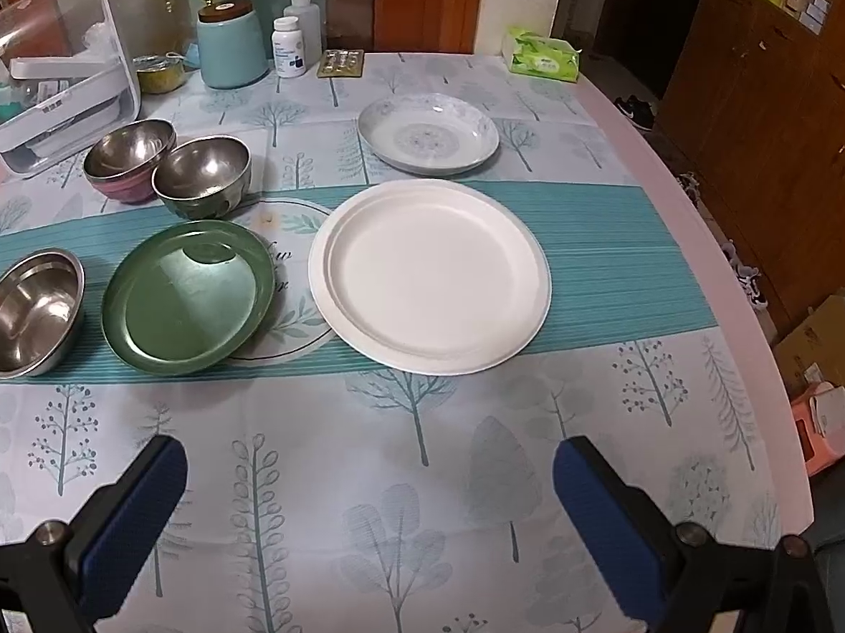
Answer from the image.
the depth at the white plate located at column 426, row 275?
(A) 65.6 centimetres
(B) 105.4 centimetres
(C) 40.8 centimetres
C
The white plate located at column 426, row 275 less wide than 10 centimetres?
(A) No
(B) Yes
A
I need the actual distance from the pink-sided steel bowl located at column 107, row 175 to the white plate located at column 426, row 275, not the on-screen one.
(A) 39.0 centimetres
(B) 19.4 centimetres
A
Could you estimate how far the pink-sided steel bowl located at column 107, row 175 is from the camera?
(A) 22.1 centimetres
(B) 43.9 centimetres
B
